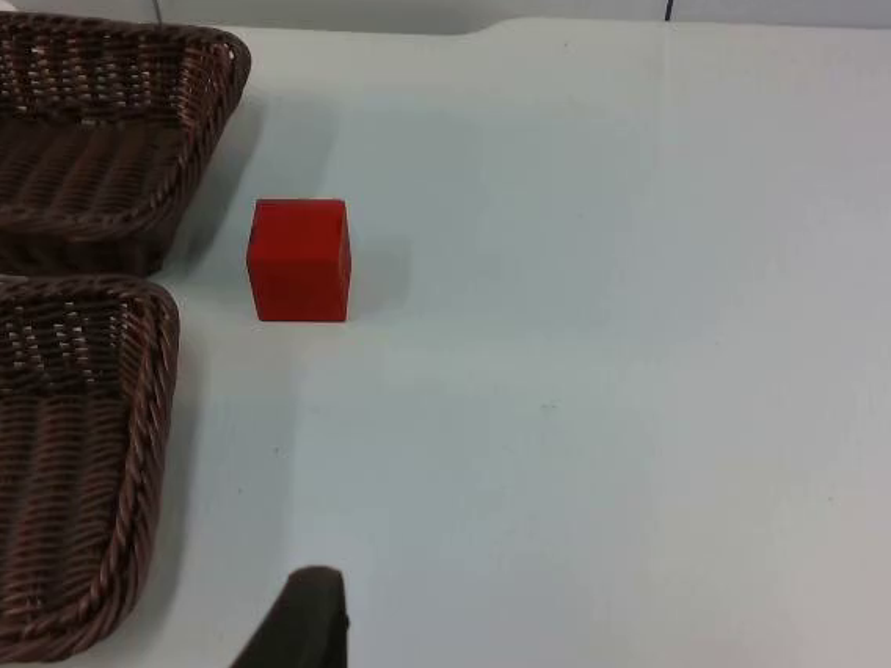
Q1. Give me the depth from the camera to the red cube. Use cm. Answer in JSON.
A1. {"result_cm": 49.6}

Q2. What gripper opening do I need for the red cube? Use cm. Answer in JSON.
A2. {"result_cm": 5.7}

